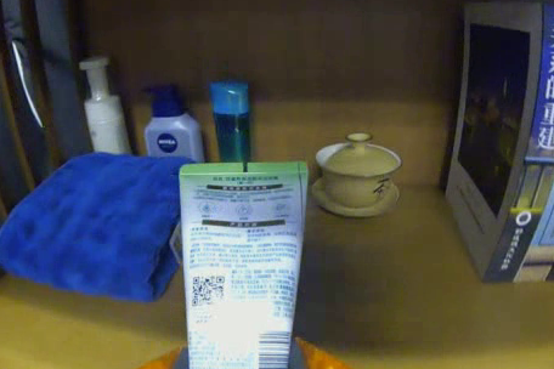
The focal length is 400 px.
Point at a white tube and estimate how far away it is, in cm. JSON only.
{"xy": [241, 310], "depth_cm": 12.2}
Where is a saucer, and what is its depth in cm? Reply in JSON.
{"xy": [373, 210], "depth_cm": 43.2}
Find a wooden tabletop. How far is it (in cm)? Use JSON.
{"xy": [424, 322], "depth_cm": 29.3}
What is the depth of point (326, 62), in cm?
42.5
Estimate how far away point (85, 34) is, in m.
0.474
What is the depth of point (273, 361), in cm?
11.9
